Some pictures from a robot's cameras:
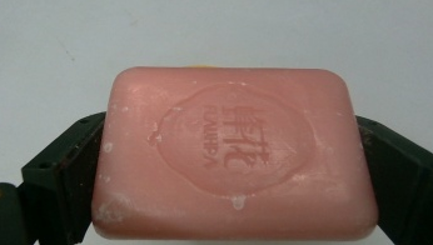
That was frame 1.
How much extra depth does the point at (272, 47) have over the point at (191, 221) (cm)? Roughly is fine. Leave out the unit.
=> 18
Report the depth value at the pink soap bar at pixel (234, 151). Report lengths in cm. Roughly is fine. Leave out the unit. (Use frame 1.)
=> 7
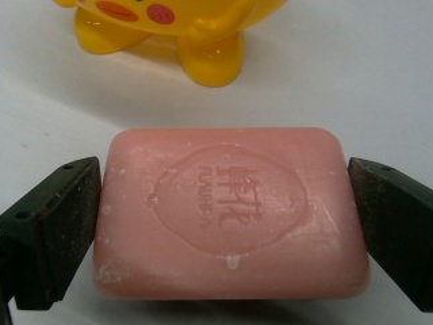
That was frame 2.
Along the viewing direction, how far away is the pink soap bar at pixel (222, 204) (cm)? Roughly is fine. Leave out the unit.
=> 7
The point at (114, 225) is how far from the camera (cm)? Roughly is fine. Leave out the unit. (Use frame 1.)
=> 7
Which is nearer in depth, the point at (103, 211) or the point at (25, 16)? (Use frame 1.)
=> point at (103, 211)
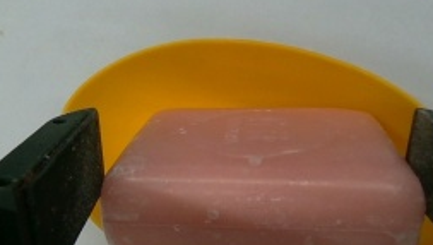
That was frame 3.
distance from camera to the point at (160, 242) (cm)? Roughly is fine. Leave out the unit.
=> 8
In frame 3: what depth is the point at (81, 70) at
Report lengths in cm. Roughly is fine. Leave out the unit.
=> 20
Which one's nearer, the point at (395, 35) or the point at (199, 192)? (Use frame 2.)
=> point at (199, 192)
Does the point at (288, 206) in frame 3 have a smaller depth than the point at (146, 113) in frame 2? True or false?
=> true
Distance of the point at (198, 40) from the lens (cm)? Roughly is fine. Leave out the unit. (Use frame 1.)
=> 26
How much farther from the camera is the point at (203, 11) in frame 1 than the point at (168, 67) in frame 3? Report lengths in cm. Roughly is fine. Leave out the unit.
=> 14
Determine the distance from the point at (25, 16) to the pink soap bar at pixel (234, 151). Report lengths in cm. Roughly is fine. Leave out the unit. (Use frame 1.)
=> 35
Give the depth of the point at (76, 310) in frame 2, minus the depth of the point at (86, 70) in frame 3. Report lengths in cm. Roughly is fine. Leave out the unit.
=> -11
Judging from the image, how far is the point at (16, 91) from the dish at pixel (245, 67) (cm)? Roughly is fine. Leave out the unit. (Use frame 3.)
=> 15
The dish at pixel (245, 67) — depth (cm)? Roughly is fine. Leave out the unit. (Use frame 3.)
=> 13
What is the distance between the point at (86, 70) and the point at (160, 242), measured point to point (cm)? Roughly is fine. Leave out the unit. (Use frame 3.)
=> 15
